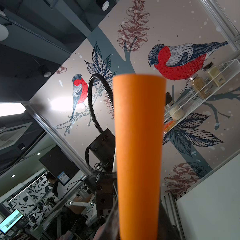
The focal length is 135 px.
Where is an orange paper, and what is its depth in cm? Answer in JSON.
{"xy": [138, 135], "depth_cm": 5.4}
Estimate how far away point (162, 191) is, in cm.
82.0
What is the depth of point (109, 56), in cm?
72.4
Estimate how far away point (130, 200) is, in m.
0.06
